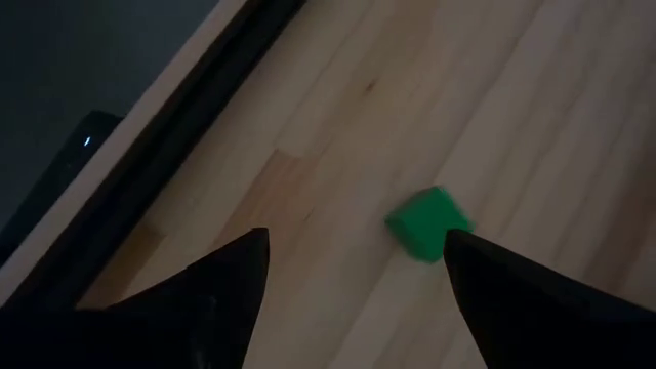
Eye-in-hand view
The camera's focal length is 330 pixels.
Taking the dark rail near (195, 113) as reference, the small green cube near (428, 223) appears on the right side in the photo.
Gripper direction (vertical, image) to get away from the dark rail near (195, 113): down.
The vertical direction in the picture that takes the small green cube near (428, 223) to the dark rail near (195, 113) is up.
